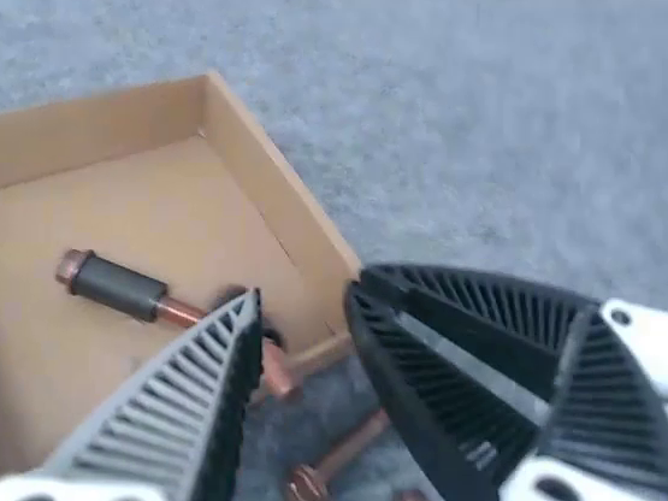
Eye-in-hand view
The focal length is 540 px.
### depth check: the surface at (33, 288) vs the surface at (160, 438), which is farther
the surface at (33, 288)

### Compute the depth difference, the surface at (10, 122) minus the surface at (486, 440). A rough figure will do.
~0.12 metres

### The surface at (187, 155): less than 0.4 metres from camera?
yes

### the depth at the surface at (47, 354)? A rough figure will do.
~0.22 metres

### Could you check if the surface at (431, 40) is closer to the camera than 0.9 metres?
yes

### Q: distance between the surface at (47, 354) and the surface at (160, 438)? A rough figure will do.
~0.16 metres

